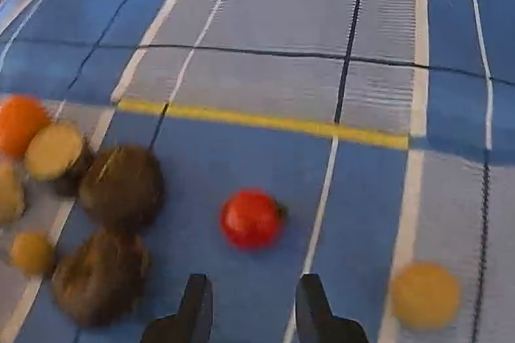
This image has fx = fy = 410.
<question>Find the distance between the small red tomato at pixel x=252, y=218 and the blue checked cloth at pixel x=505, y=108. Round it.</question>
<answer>around 14 centimetres</answer>
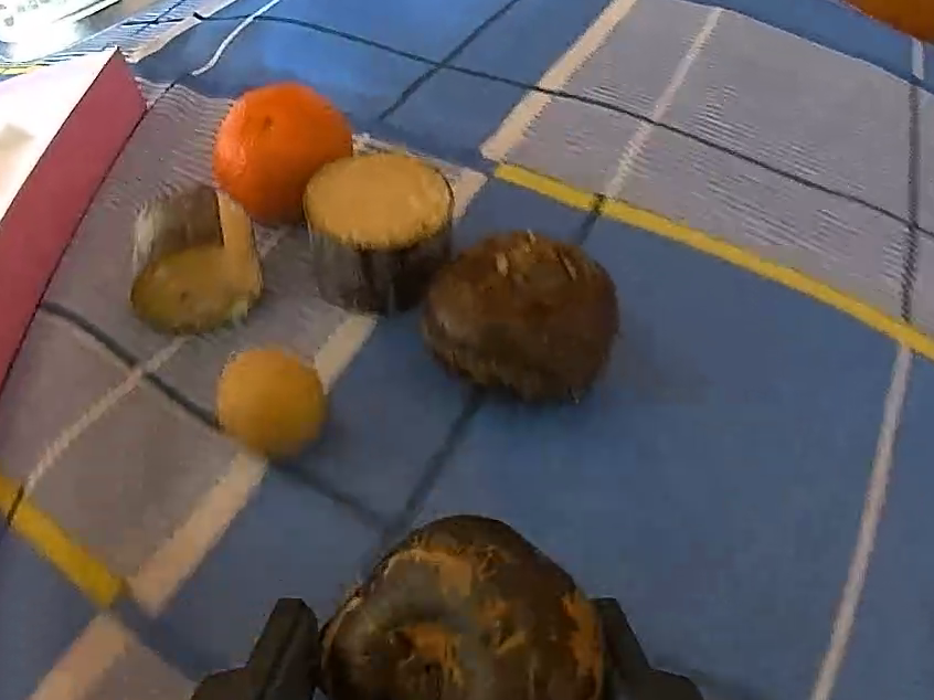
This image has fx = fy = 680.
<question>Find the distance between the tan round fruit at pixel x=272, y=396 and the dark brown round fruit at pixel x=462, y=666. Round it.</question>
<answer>around 7 centimetres</answer>
